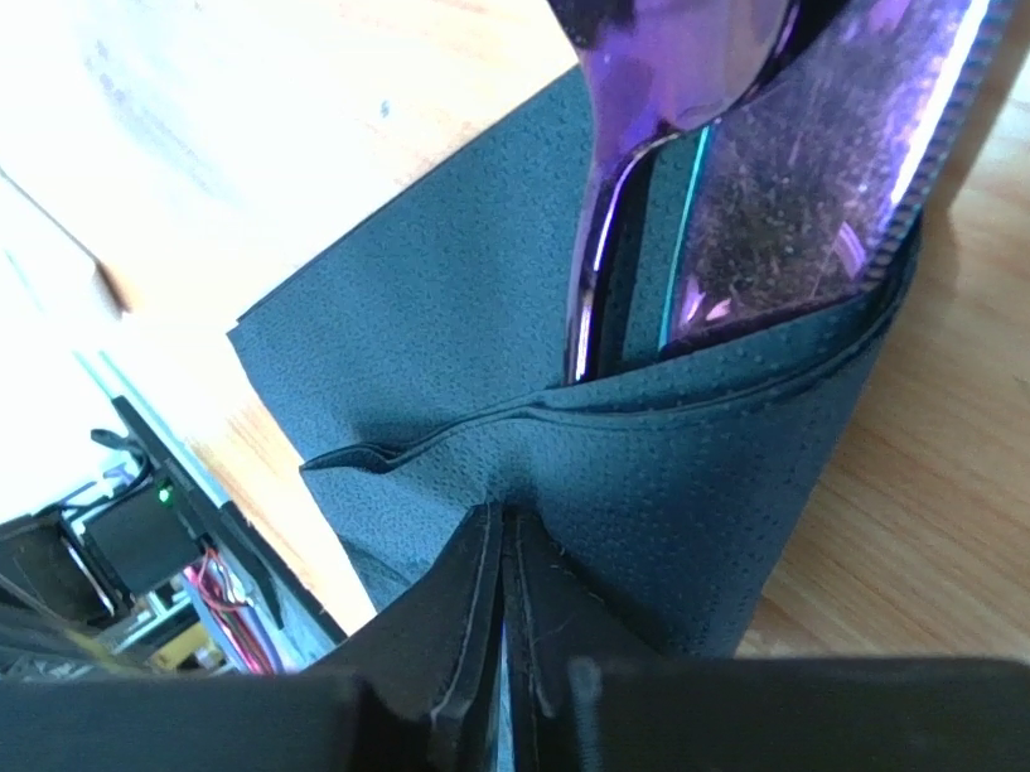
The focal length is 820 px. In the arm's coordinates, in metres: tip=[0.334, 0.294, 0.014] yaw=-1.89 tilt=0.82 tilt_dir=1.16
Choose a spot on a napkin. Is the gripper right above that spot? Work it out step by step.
Napkin: pixel (662, 469)
Going straight down, the gripper lands at: (522, 510)
Error right in the image ≈ 0.034 m
Error up in the image ≈ 0.048 m
Image right, in the arm's axes = (cos(yaw), sin(yaw)) = (cos(-1.89), sin(-1.89)) = (-0.314, -0.949)
Image up, in the arm's axes = (-sin(yaw), cos(yaw)) = (0.949, -0.314)
Move = error right · image right + error up · image up = 0.034 · (-0.314, -0.949) + 0.048 · (0.949, -0.314) = (0.035, -0.047) m
Target = tip + move = (0.334, 0.294) + (0.035, -0.047) = (0.369, 0.247) m
Length of the move = √(0.035² + (-0.047)²) = 0.059 m
Lined up (within 0.02 m)? 0.059 ≥ 0.02, so no
